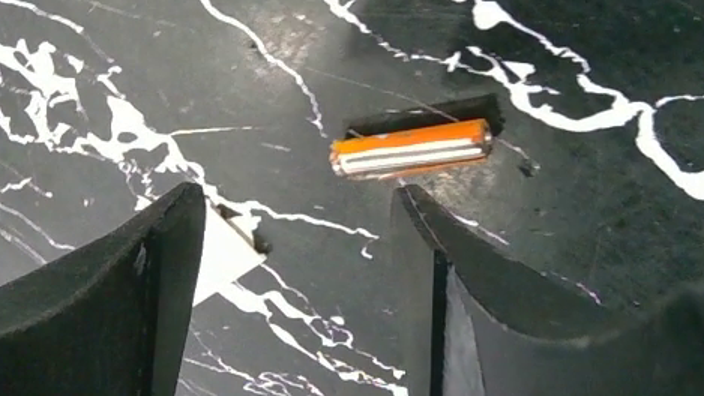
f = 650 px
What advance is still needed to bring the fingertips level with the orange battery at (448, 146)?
20mm.
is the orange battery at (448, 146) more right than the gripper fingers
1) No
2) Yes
2)
